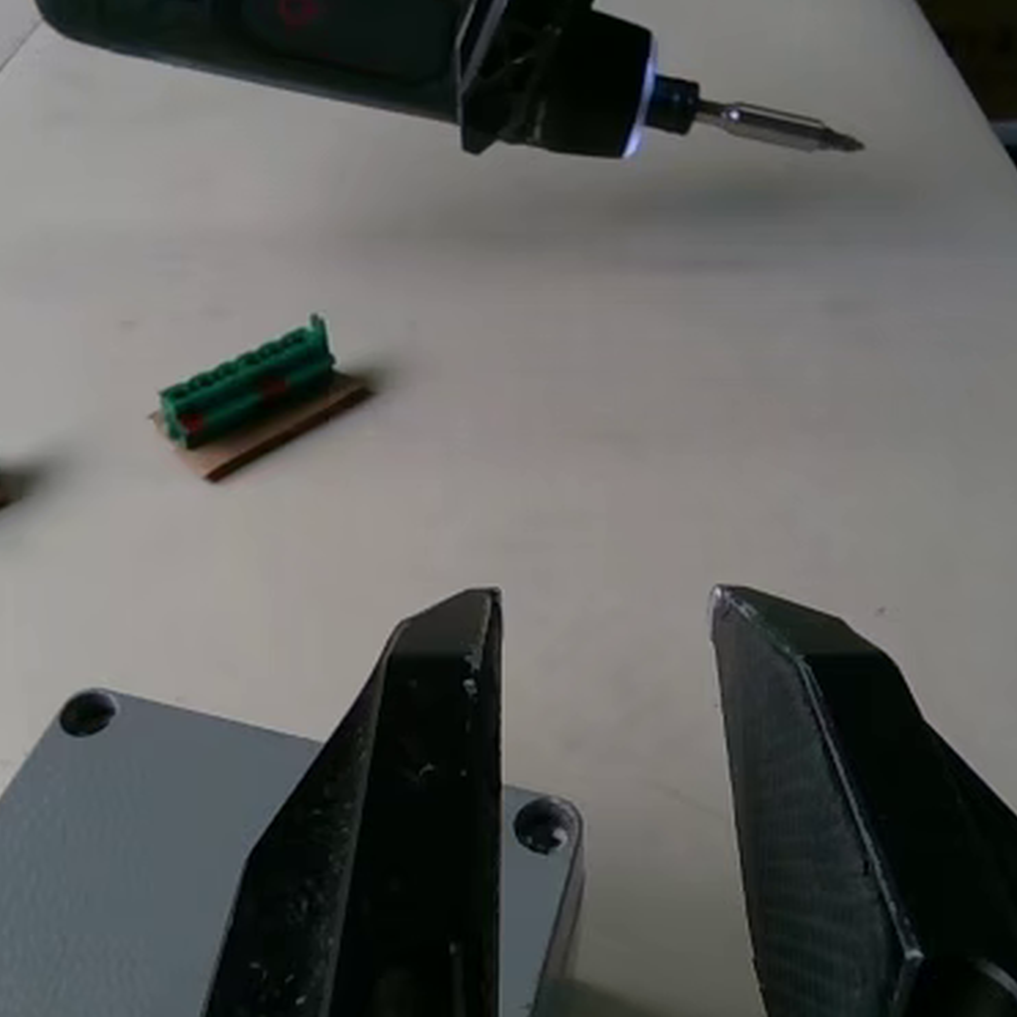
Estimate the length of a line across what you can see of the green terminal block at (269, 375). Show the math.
Physical size ≈ 4.6 cm
Opposite edges: (166, 426), (328, 347)
Size in pixels = √((328 - 166)² + (426 - 347)²) = 180 px
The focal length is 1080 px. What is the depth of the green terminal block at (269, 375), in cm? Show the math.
Distance from the camera = focal length × physical size / size in pixels = 1080 × 4.6 / 180 = 27.6 cm
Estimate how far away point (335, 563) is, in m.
0.25
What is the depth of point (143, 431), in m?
0.28
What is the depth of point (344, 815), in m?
0.07
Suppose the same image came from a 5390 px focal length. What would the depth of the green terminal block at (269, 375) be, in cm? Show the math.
Distance from the camera = focal length × physical size / size in pixels = 5390 × 4.6 / 180 = 137.7 cm
